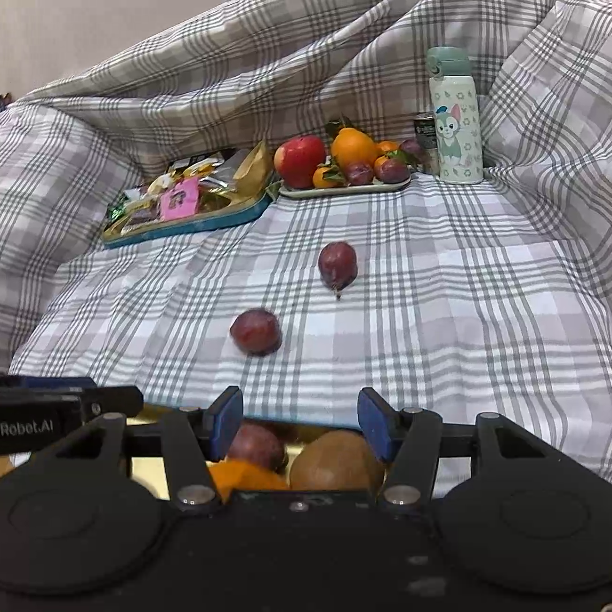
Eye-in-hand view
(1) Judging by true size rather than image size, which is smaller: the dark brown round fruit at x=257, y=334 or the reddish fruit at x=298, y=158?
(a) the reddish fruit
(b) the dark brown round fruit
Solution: (b)
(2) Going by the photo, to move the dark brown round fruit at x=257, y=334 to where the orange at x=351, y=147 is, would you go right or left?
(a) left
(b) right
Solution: (b)
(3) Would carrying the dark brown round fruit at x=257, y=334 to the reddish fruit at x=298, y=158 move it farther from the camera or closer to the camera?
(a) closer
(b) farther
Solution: (b)
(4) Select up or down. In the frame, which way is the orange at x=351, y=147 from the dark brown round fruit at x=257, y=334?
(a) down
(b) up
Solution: (b)
